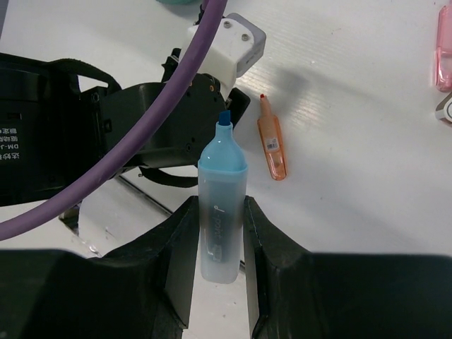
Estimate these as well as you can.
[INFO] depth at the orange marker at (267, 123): 35.5 cm
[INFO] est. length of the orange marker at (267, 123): 11.3 cm
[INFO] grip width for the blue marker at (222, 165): 2.2 cm
